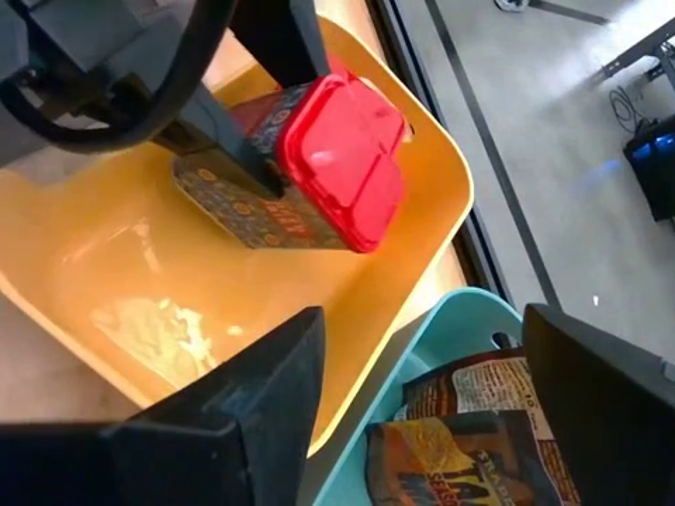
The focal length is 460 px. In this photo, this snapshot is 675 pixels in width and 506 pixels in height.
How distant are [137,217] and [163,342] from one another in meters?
0.066

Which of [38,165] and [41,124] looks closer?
[41,124]

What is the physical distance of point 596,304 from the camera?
1857mm

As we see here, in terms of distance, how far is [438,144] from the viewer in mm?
265

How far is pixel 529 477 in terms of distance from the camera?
0.164 metres

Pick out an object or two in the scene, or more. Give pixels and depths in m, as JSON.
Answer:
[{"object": "tin", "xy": [310, 162], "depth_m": 0.166}, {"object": "teal tray", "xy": [470, 316], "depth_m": 0.250}]

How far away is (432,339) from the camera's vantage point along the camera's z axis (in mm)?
275

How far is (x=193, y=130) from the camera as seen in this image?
0.151m

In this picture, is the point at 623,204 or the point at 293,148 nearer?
the point at 293,148

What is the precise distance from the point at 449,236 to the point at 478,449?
0.106 m

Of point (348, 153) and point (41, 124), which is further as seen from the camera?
point (348, 153)

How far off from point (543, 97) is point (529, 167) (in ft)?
1.734

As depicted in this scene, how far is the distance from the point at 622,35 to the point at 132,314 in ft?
12.492

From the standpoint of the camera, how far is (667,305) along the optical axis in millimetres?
2126

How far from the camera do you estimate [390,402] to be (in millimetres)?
273

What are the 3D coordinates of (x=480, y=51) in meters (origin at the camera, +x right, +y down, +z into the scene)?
(0.675, -0.954, 2.091)

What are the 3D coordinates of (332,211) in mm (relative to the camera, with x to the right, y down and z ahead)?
(-1, -16, 179)

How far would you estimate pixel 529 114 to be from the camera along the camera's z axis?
2108 mm
